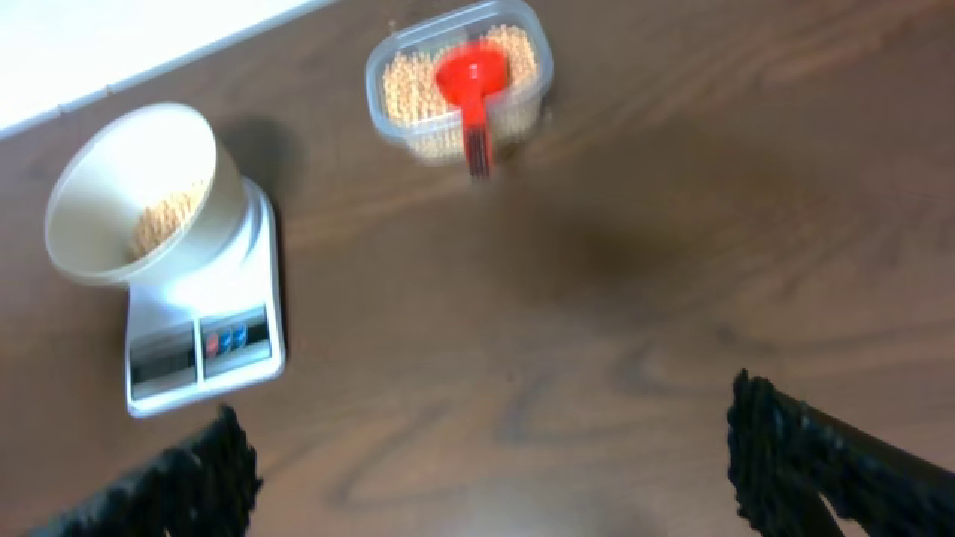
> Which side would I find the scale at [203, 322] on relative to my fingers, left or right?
Left.
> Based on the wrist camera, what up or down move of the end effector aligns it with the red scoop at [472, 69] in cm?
Up 5.3 centimetres.
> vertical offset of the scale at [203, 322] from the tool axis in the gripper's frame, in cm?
Down 15.3 centimetres.
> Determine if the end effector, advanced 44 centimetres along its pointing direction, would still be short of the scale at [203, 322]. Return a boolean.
False
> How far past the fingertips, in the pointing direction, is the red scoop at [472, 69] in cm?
37.5 centimetres.
